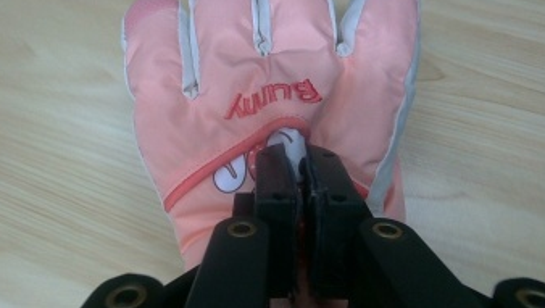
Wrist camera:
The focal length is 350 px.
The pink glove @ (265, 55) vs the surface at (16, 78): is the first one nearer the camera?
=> Yes
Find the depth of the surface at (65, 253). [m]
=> Approx. 0.143m
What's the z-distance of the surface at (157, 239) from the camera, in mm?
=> Approx. 147mm
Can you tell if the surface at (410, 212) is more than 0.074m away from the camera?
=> Yes
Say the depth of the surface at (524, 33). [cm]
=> Approx. 20.0cm
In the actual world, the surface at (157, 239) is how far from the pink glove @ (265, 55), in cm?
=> Approx. 8.8cm
